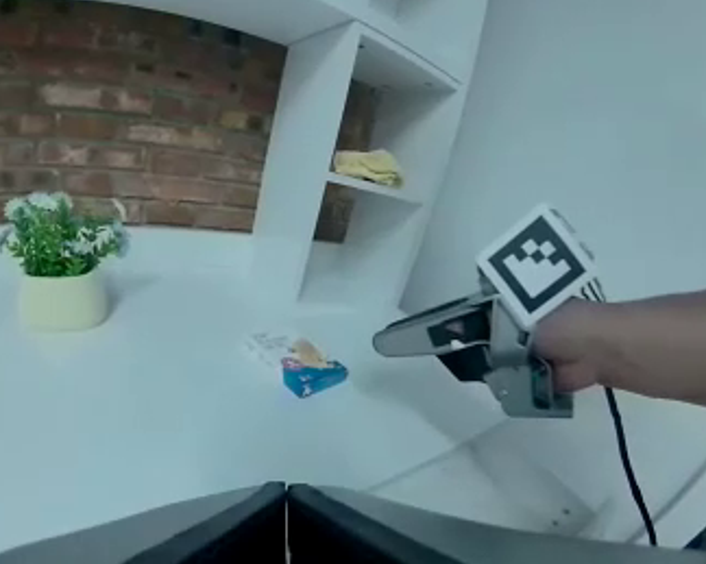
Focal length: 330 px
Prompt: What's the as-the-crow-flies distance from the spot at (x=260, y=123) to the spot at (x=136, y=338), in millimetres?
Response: The distance is about 583 millimetres.

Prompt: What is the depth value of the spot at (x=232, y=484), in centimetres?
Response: The depth is 24.2 centimetres.

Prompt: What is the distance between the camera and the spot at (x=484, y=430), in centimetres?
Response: Close to 44.2 centimetres.

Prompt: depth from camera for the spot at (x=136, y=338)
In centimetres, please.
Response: The spot at (x=136, y=338) sits about 38.0 centimetres away.

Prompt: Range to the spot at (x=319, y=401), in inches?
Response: It's about 15.4 inches away.

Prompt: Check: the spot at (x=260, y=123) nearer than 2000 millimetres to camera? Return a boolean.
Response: True

